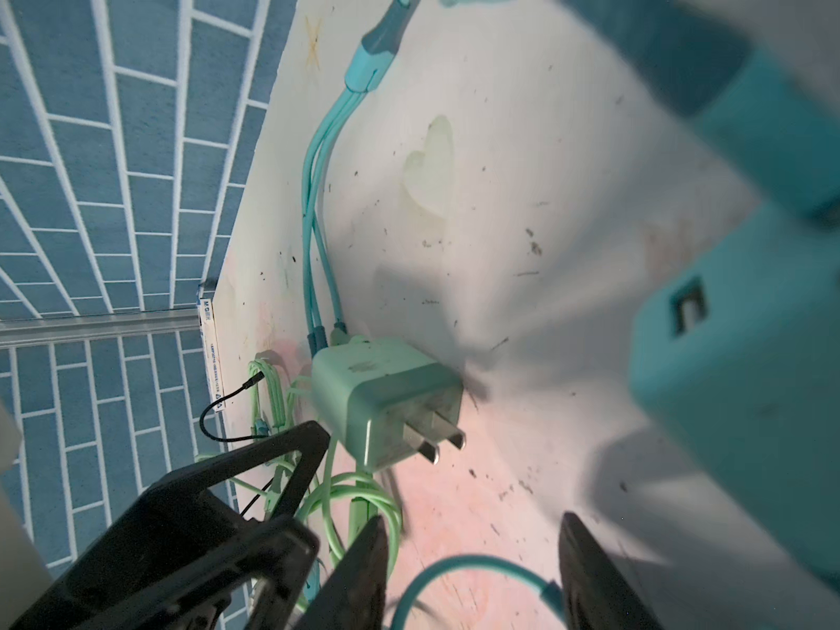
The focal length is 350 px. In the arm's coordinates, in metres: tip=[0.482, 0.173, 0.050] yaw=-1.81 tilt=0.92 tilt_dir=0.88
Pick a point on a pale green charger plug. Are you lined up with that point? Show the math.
Pale green charger plug: pixel (387, 397)
Going straight down, the gripper lands at: (539, 488)
Gap right in the picture ≈ -0.033 m
Gap up in the picture ≈ 0.028 m
Picture right, in the arm's axes = (cos(yaw), sin(yaw)) = (cos(-1.81), sin(-1.81)) = (-0.237, -0.972)
Picture up, in the arm's axes = (-sin(yaw), cos(yaw)) = (0.972, -0.237)
Move = gap right × picture right + gap up × picture up = -0.033 × (-0.237, -0.972) + 0.028 × (0.972, -0.237) = (0.035, 0.025) m
Goal = tip + move = (0.482, 0.173) + (0.035, 0.025) = (0.517, 0.198) m
Distance to move = √(0.035² + 0.025²) = 0.043 m
Lined up (within 0.02 m)? 0.043 ≥ 0.02, so no
